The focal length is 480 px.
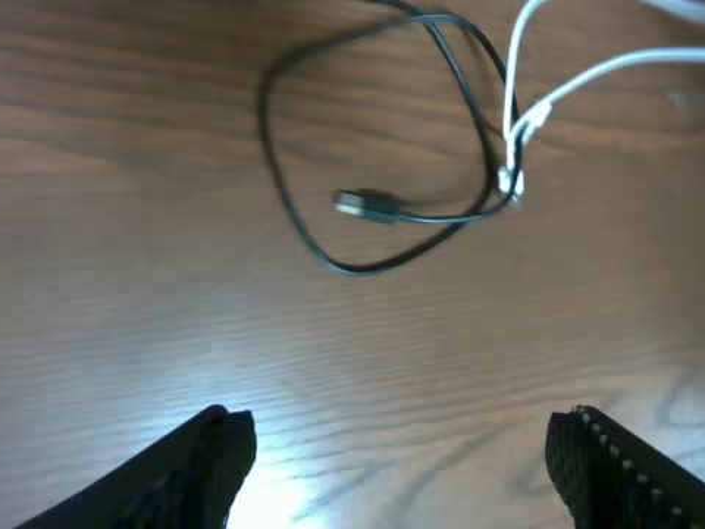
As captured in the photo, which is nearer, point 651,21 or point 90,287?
point 90,287

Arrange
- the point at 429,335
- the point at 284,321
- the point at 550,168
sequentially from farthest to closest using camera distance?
the point at 550,168
the point at 429,335
the point at 284,321

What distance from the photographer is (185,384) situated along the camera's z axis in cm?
25.2

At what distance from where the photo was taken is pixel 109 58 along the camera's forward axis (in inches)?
9.40

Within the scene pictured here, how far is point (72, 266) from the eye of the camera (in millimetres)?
237

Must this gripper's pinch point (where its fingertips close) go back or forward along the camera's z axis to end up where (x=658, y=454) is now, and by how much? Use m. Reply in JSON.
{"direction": "back", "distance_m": 0.027}

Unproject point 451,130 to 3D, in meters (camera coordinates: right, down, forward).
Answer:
(0.063, -0.085, 0.295)

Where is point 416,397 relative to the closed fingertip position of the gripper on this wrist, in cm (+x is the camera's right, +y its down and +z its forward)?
(3.1, 4.8, 19.7)

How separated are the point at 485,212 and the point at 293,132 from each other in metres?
0.13

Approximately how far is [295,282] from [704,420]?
0.37 metres

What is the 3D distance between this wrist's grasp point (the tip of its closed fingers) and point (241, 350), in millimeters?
179

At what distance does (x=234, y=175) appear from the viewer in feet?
0.84

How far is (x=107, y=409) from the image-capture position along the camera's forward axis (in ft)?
0.80

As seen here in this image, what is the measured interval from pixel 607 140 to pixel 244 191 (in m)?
0.26

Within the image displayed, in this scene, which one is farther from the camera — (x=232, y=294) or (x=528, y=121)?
(x=528, y=121)

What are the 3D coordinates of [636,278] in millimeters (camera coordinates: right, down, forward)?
(220, 11, 347)

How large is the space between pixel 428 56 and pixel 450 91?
0.03 metres

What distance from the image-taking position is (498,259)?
1.010ft

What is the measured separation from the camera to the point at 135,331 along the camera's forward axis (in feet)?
0.80

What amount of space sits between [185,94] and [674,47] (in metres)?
0.37

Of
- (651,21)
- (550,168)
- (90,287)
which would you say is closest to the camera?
(90,287)

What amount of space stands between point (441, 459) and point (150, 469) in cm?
26.0

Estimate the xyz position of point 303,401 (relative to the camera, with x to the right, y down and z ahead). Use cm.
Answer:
(-2.7, 7.7, 27.1)

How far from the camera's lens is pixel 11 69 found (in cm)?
22.8

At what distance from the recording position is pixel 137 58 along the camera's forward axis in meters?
0.24

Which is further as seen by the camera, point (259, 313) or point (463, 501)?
point (463, 501)

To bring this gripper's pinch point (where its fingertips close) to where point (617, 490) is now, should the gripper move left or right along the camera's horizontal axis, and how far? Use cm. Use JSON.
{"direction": "right", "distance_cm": 3.2}
